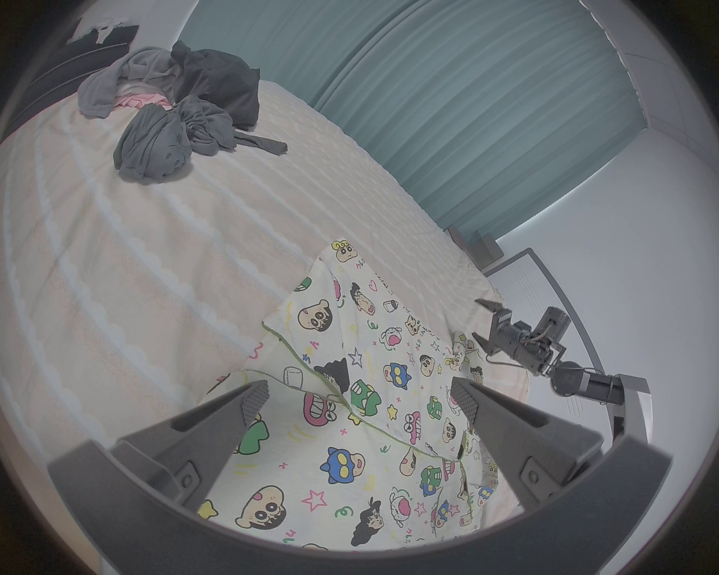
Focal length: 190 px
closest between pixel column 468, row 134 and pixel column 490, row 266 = pixel column 468, row 134
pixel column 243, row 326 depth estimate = 18.4 centimetres
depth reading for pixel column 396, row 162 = 122.0 centimetres
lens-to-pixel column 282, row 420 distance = 15.5 centimetres
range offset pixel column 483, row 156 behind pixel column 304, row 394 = 87.4 centimetres
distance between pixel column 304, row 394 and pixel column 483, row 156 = 164.8 centimetres
